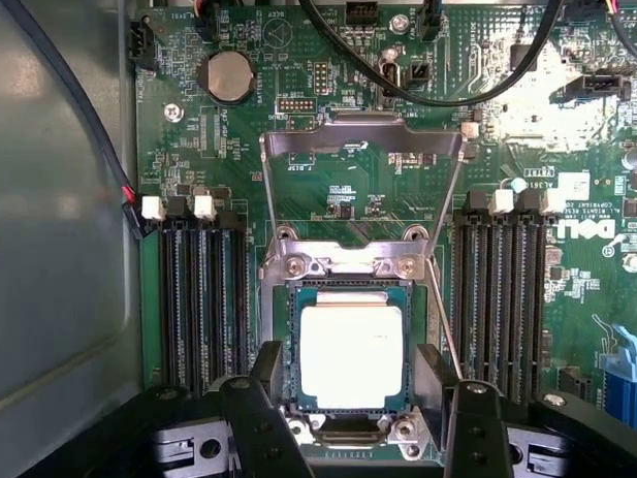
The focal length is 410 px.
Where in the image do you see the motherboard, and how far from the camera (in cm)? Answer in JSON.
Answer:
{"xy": [225, 132], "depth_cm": 17.3}

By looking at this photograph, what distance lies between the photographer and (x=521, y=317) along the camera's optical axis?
17.2 centimetres

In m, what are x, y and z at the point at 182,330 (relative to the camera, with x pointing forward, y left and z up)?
(0.176, 0.059, -0.040)

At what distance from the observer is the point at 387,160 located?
173 millimetres

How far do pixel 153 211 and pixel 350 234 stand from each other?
8.0cm

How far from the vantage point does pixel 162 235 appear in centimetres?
17.1

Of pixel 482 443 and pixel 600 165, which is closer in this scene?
pixel 482 443

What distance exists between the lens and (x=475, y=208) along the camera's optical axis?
0.505 ft

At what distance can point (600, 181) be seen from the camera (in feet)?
0.56

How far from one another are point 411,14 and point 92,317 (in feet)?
0.57

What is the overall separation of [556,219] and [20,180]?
0.18 metres

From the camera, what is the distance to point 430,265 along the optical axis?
6.66 inches

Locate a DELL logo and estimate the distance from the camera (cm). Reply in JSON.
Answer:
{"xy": [598, 229], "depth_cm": 17.3}

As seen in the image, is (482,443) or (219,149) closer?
(482,443)

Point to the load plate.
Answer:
(361, 141)

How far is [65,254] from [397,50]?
0.14 m

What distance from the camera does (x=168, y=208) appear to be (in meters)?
0.16

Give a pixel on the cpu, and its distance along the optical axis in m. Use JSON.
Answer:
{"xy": [351, 342], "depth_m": 0.168}

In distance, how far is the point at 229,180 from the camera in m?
0.17

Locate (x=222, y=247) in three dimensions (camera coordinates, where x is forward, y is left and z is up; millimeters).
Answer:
(173, 41, -4)

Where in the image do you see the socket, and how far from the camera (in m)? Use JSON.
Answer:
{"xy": [349, 265], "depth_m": 0.168}

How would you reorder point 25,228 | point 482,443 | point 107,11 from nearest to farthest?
point 482,443
point 25,228
point 107,11
